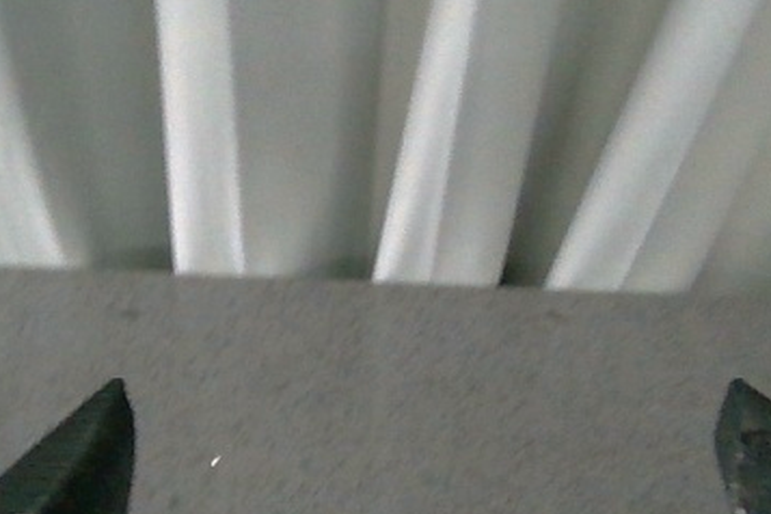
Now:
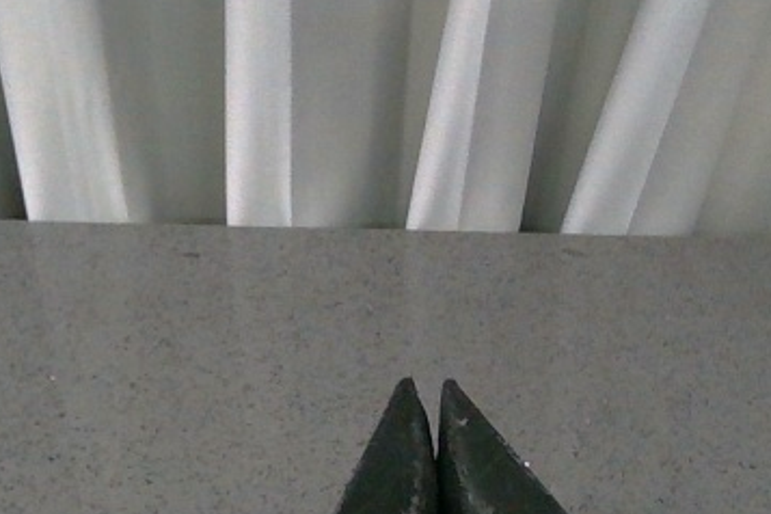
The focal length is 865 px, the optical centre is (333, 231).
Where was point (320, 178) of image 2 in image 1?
[275, 227]
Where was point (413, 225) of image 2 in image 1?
[381, 276]
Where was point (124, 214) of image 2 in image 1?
[58, 260]
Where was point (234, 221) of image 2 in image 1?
[181, 268]
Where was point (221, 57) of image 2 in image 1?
[160, 94]
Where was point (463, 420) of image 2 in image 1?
on the gripper
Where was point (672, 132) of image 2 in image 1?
[676, 192]
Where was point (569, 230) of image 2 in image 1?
[554, 284]
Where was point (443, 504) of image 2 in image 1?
on the gripper
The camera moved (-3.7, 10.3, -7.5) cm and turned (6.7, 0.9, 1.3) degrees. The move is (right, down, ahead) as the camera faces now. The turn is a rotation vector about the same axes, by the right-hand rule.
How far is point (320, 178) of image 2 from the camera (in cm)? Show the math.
Match in image 1: (275, 227)
Lens distortion: small
Corrected for the turn = (275, 227) rotated by (-6.7, -0.9, -1.3) degrees = (262, 330)
Parallax in y = 330 - 178 = 152 px
Pixels from centre = 330 - 231 = 99 px
Depth = (focal length * move down - pixels from centre * move ahead) / parallax = (865 * 10.3 - 99 * (-7.5)) / 152 = (8909.5 - (-742.5)) / 152 = 9652 / 152 = 63.5 cm
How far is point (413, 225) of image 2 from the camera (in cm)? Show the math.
Match in image 1: (381, 276)
Lens distortion: small
Corrected for the turn = (381, 276) rotated by (-6.7, -0.9, -1.3) degrees = (370, 377)
Parallax in y = 377 - 225 = 152 px
Pixels from centre = 377 - 231 = 146 px
Depth = (focal length * move down - pixels from centre * move ahead) / parallax = (865 * 10.3 - 146 * (-7.5)) / 152 = (8909.5 - (-1095)) / 152 = 10004.5 / 152 = 65.8 cm
